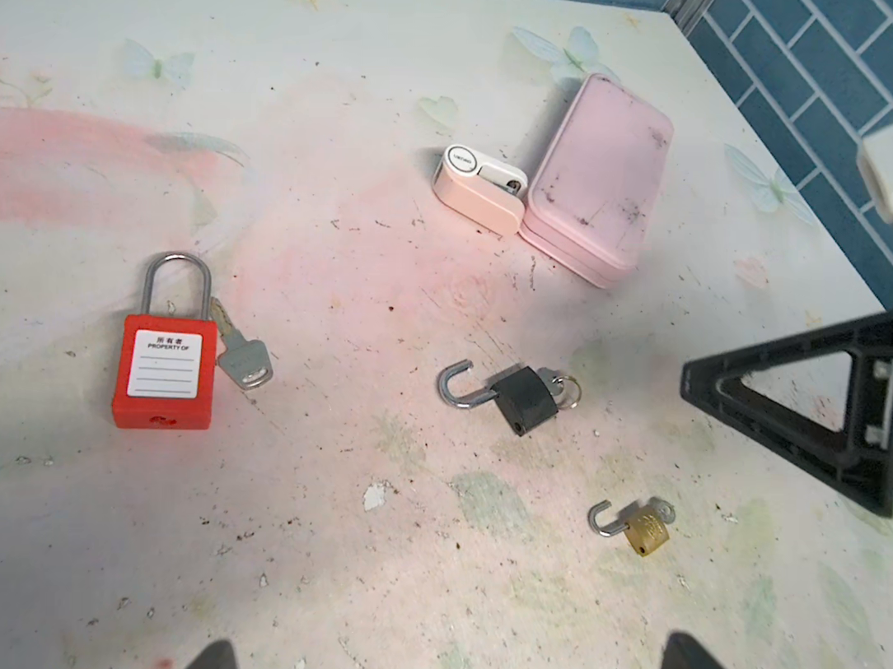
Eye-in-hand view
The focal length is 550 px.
When the small brass padlock at pixel (645, 520) and the key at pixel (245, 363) are compared, the object farther from the robot's fingertips is the small brass padlock.
Moving the dark padlock at pixel (530, 393) over to the red padlock at pixel (167, 346) requires a horizontal shift in the frame to the left.
Sliding the dark padlock at pixel (530, 393) over to the small brass padlock at pixel (645, 520) would move it in the image in this vertical direction: down.
In image terms, the vertical direction the small brass padlock at pixel (645, 520) must move to reach the red padlock at pixel (167, 346) is up.
